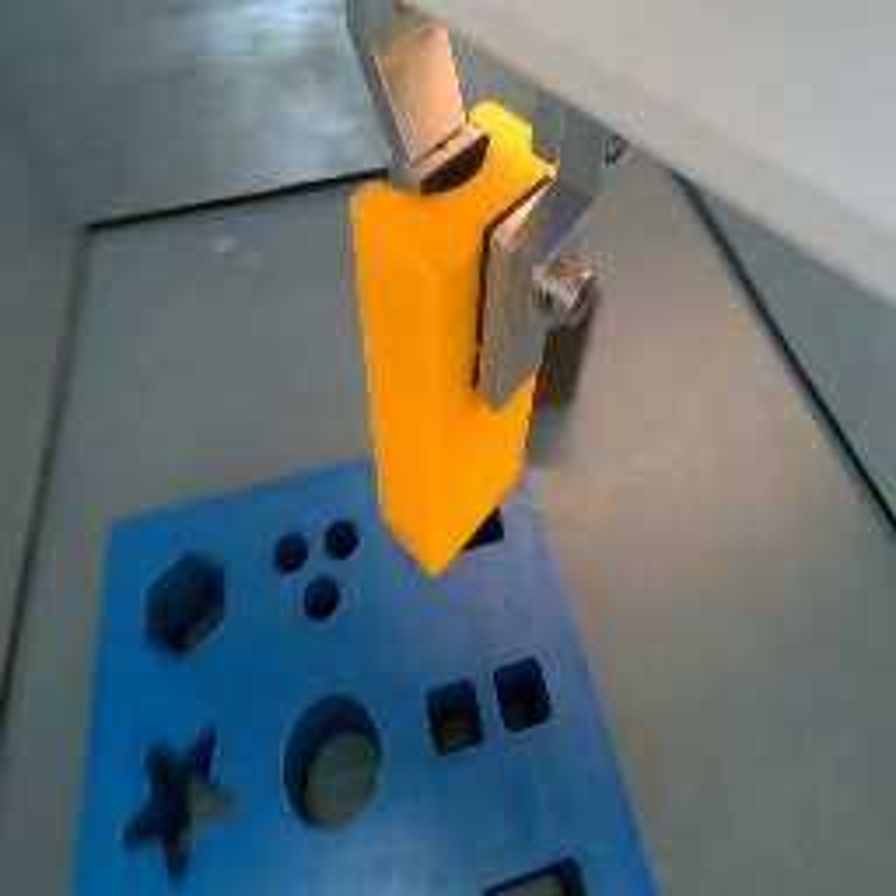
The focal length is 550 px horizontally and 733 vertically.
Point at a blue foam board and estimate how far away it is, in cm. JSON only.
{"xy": [232, 649], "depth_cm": 26.2}
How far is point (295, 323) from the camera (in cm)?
42.7
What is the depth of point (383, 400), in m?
0.15
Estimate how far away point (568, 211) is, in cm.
10.7
